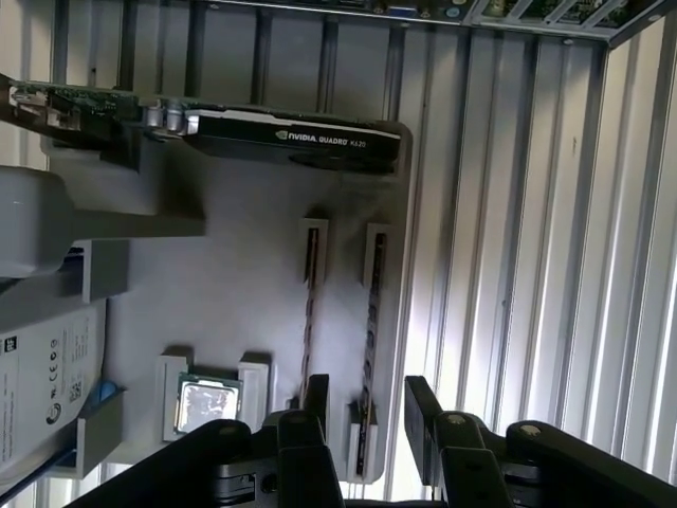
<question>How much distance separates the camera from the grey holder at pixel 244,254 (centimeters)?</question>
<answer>It's about 24.2 centimeters away.</answer>
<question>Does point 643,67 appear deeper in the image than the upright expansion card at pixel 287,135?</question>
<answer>yes</answer>
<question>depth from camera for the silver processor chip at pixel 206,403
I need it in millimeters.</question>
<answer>It's about 238 millimeters away.</answer>
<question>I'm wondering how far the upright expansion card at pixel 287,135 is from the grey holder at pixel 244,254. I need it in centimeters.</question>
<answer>~9.5 centimeters</answer>
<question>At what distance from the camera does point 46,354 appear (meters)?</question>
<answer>I'd estimate 0.195 meters.</answer>
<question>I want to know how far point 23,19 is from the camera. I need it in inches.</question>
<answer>9.4 inches or so.</answer>
